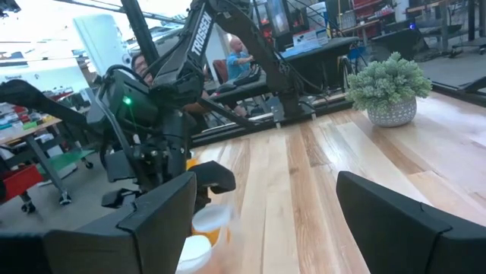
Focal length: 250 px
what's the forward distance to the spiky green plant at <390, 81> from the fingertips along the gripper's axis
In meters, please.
0.365 m or so.

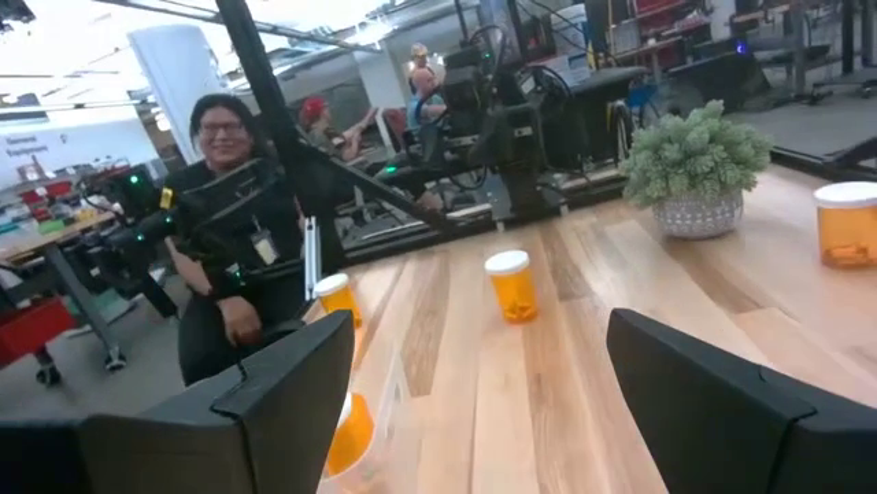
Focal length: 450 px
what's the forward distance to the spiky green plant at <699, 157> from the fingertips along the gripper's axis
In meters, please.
0.369 m or so.

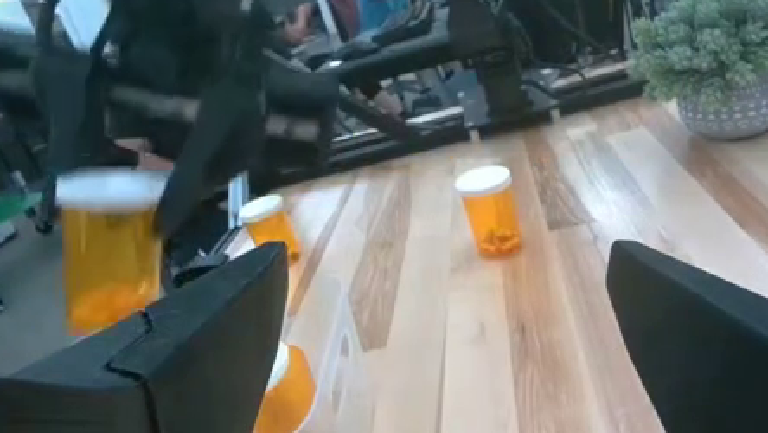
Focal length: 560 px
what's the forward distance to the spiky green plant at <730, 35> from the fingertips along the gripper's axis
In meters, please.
0.365 m or so.

